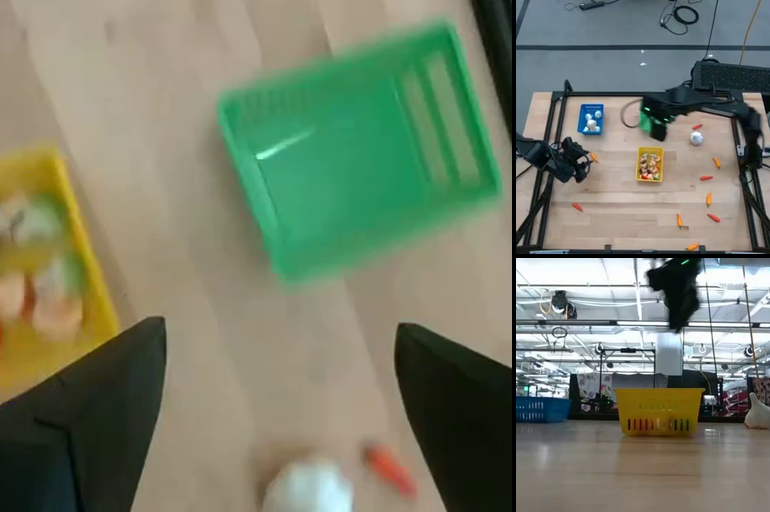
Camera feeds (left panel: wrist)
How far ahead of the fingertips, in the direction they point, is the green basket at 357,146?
Approximately 23.1 cm.
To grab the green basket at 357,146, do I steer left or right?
right
